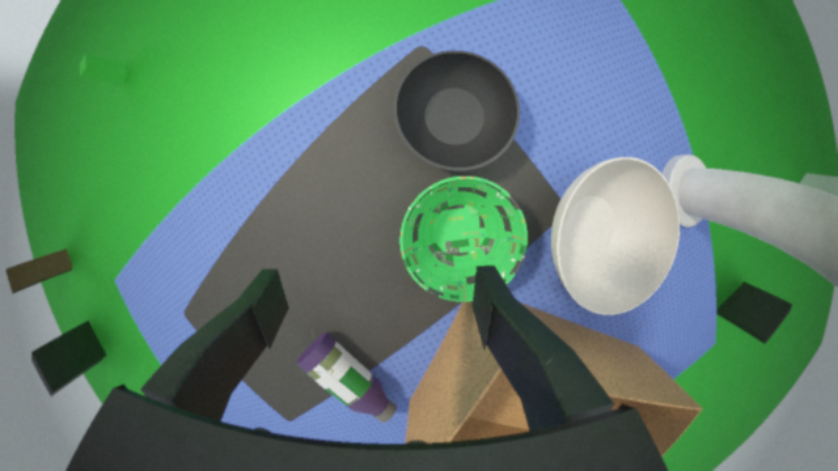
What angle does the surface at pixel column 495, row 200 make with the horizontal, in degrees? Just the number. 64
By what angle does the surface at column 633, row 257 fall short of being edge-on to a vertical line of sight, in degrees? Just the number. 35
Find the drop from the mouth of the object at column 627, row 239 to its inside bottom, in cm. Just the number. 6.9
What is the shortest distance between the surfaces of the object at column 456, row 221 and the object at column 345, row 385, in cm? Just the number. 13.0
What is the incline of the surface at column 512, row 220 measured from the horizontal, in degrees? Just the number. 65
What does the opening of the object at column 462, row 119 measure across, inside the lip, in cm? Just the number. 10.5
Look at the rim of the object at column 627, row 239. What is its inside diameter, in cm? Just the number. 14.1
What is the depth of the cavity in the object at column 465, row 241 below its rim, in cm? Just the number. 5.1
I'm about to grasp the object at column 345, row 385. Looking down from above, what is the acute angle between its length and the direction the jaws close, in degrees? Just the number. 49
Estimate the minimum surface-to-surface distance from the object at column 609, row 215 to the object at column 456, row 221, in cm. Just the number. 2.3
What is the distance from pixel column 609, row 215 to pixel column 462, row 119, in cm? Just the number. 19.1
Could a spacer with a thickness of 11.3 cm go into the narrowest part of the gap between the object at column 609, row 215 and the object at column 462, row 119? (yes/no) no
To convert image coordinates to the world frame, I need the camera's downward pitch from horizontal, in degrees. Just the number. 78
